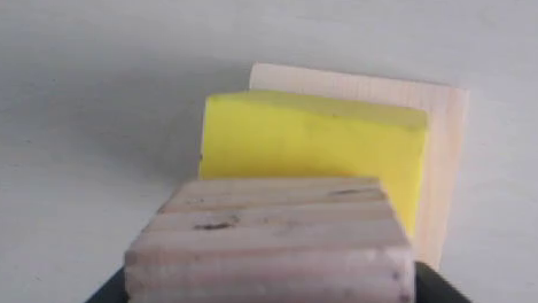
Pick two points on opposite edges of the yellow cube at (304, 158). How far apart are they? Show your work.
True size ≈ 5.9 cm
Endpoints: (202, 145), (421, 173)
Size in the image = √((421 − 202)² + (173 − 145)²) = 221 px
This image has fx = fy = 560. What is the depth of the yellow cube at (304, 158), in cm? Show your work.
Depth = focal length × true size / size in the image = 560 × 5.9 / 221 = 15.0 cm
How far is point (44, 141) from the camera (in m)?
0.337
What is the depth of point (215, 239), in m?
0.095
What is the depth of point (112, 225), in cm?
33.2
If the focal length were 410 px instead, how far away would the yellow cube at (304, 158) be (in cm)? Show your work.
Depth = focal length × true size / size in the image = 410 × 5.9 / 221 = 10.9 cm
